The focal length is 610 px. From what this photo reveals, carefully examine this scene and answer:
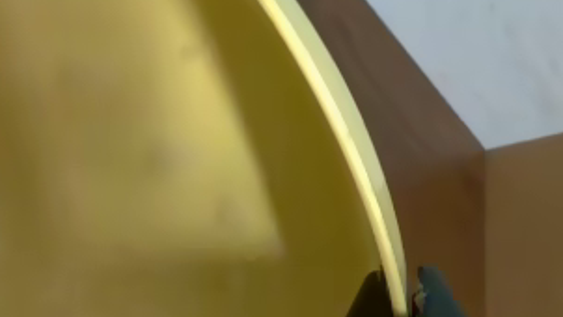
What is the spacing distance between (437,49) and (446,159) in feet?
0.501

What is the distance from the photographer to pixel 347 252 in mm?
105

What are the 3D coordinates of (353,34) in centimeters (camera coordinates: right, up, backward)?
(8.2, 14.0, -67.5)

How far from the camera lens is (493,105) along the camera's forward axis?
0.834 metres

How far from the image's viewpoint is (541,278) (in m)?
0.766

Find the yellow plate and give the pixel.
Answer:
(79,99)

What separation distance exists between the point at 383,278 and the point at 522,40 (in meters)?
0.712

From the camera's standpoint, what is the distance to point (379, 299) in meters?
0.083

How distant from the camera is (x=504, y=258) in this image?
2.673 ft

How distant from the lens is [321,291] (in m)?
0.111

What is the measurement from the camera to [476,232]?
83.0cm

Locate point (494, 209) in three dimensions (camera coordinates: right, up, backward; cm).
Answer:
(31.3, -7.7, -86.0)

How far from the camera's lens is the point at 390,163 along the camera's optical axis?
26.75 inches

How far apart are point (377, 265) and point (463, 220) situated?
74.4 centimetres
